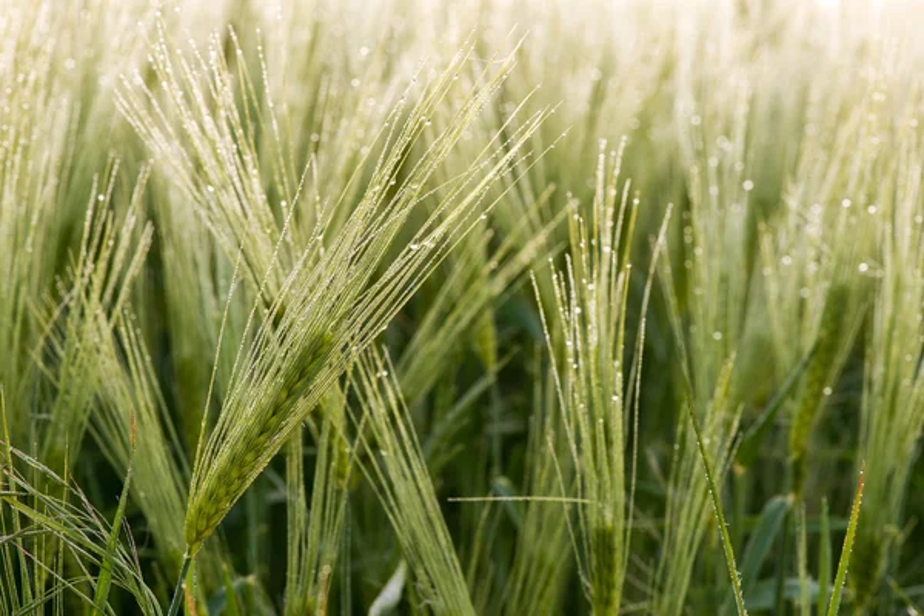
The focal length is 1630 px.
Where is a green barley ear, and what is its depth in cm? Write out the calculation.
Pixel: (345, 288)
Edge pixels: (188, 552), (507, 62)
Span in the image = √((507 - 188)² + (552 - 62)²) = 585 px
Real span ≈ 16.1 cm
Distance from the camera = focal length · real span / span in the image = 1630 · 16.1 / 585 = 44.9 cm
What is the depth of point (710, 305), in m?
0.633
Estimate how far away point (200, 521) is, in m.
0.439
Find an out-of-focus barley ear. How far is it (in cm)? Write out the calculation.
Pixel: (816, 381)
Edge pixels: (793, 492), (841, 284)
Span in the image = √((841 - 793)² + (492 - 284)²) = 213 px
Real span ≈ 8.4 cm
Distance from the camera = focal length · real span / span in the image = 1630 · 8.4 / 213 = 64.3 cm
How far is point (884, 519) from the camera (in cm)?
60.1
